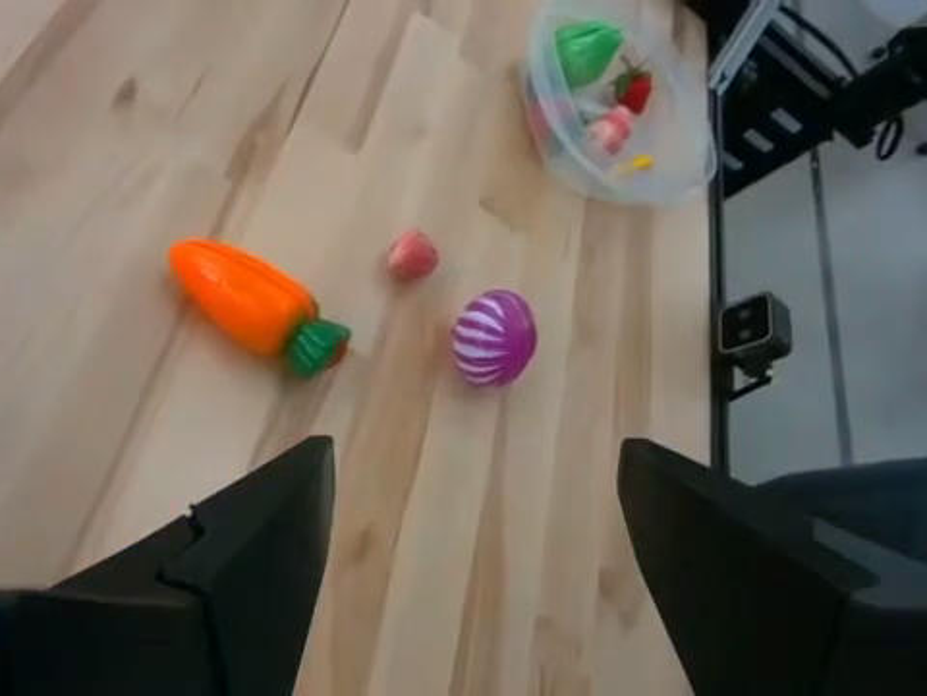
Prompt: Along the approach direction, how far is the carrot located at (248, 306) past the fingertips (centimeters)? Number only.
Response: 19.3

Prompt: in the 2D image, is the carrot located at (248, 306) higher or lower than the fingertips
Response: higher

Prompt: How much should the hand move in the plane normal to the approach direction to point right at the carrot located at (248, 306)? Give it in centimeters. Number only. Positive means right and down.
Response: [-9.5, 2.5]

